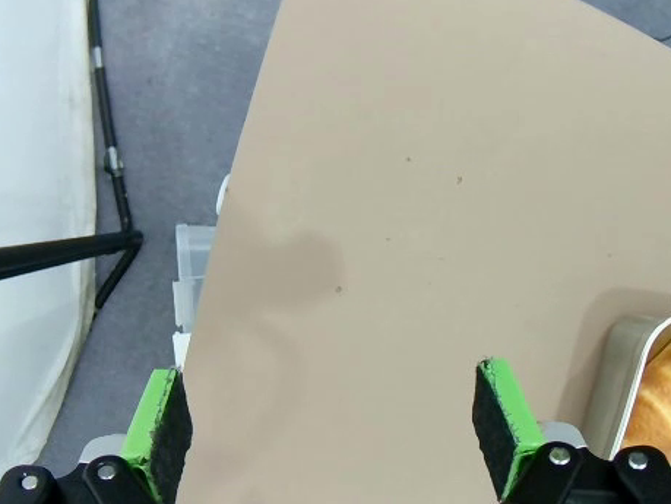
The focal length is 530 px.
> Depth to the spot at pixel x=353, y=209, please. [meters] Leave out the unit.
0.298
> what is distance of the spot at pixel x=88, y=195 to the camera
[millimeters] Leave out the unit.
1079
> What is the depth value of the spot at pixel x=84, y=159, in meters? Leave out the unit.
1.062
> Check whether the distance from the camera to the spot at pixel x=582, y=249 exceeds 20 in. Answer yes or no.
no
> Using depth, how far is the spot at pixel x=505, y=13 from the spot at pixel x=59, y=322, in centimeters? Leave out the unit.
103.6
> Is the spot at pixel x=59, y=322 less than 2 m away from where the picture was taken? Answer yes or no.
yes
